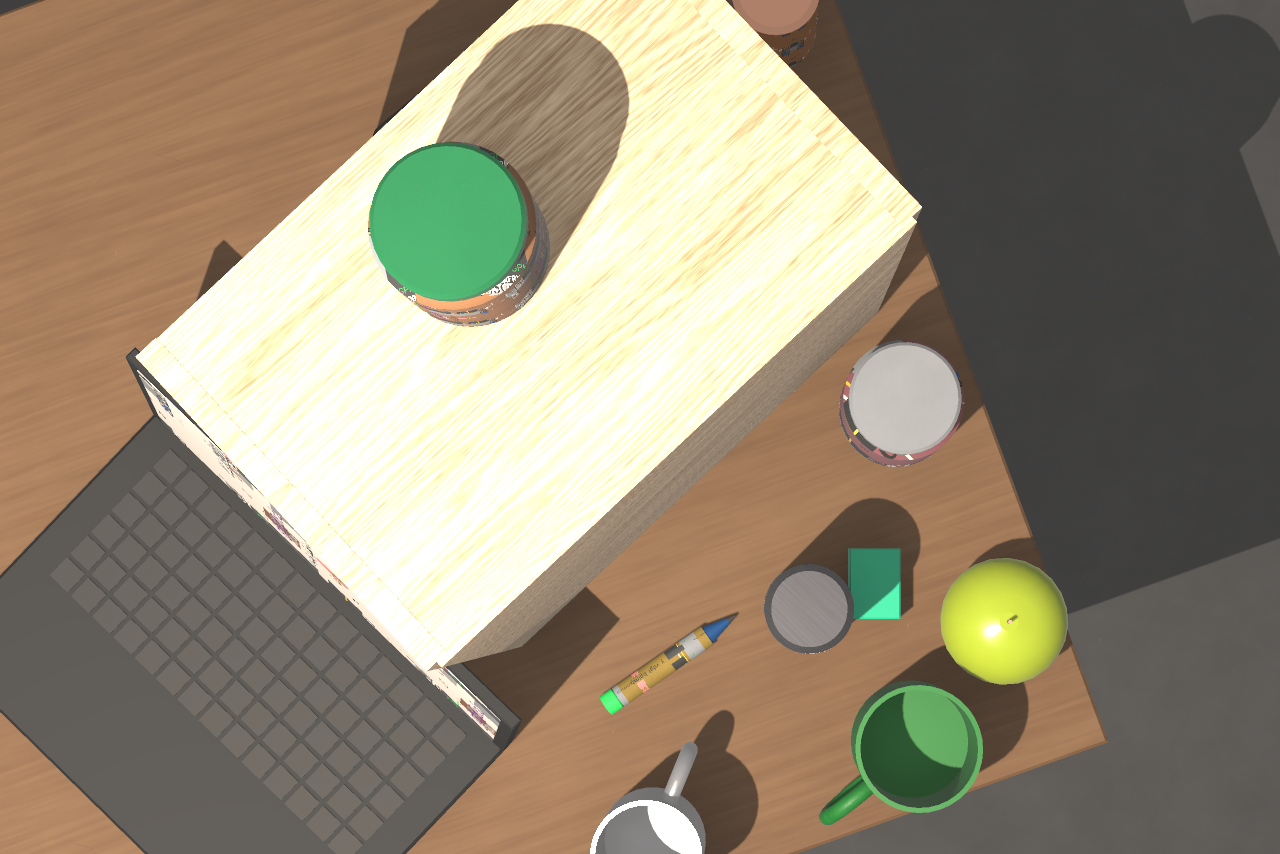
> Next, the distance between the mug at (910, 751) and the can at (809, 608).
approximately 0.17 m
> Which is nearer to the camera, would you say: the jar at (459, 234) or the can at (809, 608)?
the jar
> What's the as-the-crow-flies distance from pixel (77, 531) to the jar at (459, 234)?
approximately 0.66 m
> Distance of the mug at (910, 751) from the lens?
approximately 1.87 m
